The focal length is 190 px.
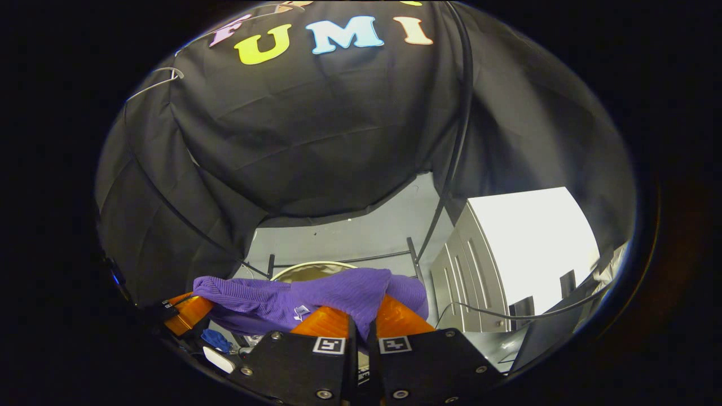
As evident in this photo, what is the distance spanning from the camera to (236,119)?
1.971 ft

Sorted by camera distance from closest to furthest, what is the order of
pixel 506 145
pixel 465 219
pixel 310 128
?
1. pixel 465 219
2. pixel 506 145
3. pixel 310 128

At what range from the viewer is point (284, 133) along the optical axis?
715mm

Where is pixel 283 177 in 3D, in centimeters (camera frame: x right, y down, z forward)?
(-40.7, -17.6, 85.5)

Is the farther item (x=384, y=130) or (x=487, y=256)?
(x=384, y=130)

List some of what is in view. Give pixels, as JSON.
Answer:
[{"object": "white cabinet", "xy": [524, 254]}, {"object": "garment", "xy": [338, 290]}, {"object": "laundry hamper", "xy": [304, 266]}, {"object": "empty wire hanger", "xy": [155, 82]}]

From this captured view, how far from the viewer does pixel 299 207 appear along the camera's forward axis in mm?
996

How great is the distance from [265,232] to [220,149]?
656 millimetres

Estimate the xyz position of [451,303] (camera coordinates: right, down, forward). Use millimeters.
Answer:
(281, 343, 444)

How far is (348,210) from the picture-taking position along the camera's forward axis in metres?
1.07

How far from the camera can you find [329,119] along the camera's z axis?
0.72m

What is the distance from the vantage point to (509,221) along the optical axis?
31.3cm

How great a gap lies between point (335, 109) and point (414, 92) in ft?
1.35

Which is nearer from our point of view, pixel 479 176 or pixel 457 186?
pixel 479 176

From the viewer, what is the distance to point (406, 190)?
1096mm

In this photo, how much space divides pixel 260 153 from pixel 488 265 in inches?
38.82

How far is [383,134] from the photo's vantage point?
81.9cm

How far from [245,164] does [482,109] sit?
3.881 ft
